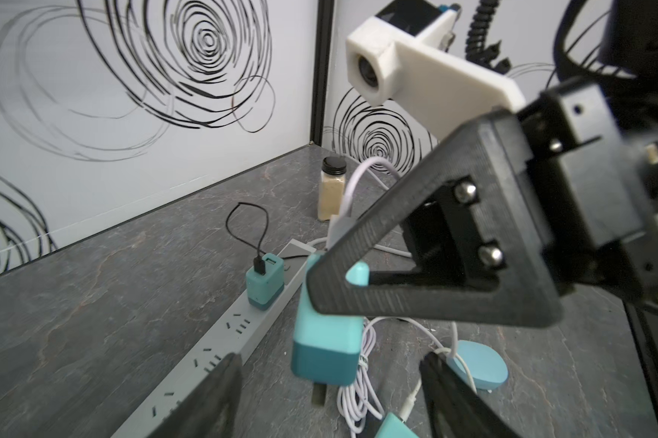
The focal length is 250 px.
Depth aside, aligning with the teal charger plug at pixel 324,338 needs a move of 0.1 inches to the left and 0.5 inches up.
